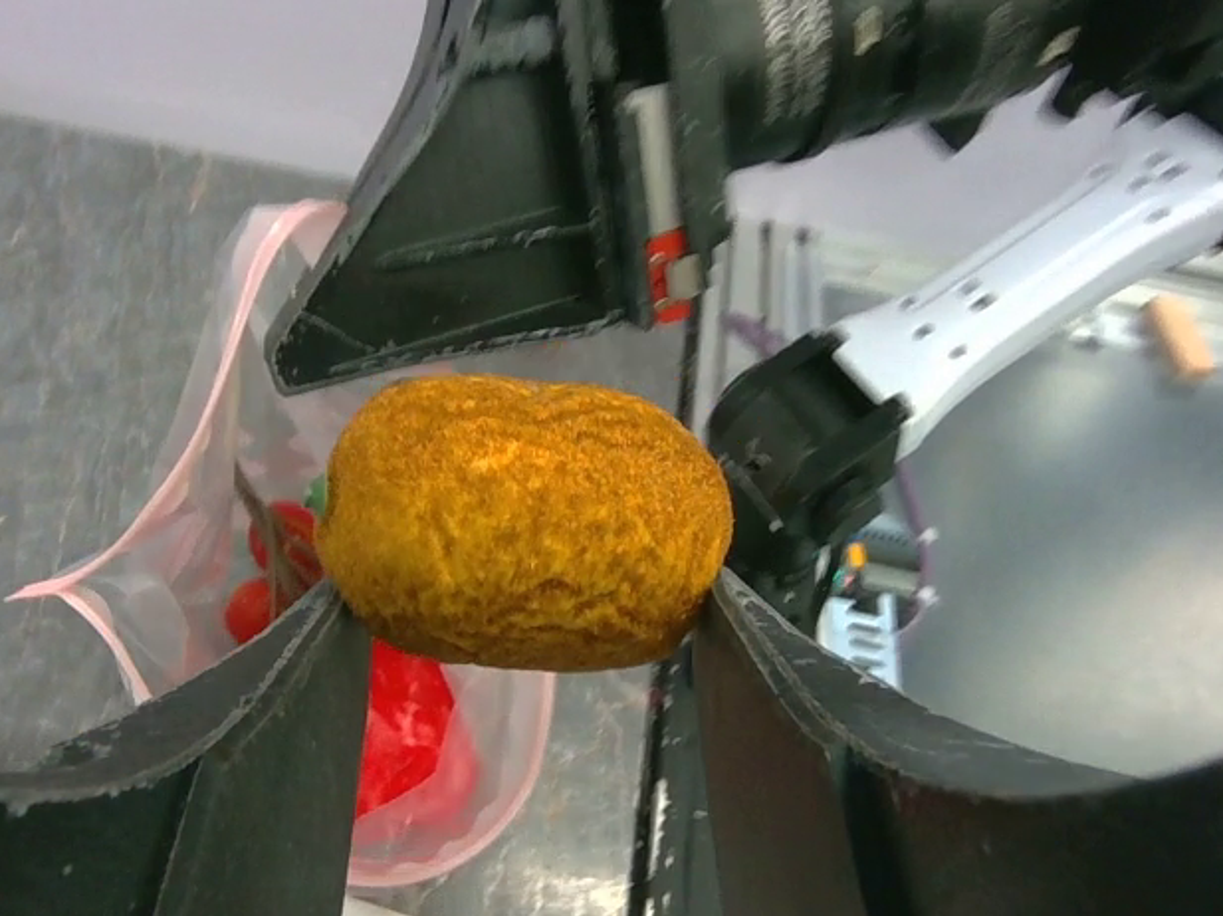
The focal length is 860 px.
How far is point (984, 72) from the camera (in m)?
0.20
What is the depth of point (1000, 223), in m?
0.67
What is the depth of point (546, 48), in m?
0.17
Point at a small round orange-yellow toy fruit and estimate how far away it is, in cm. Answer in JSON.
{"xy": [522, 536], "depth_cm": 11.1}
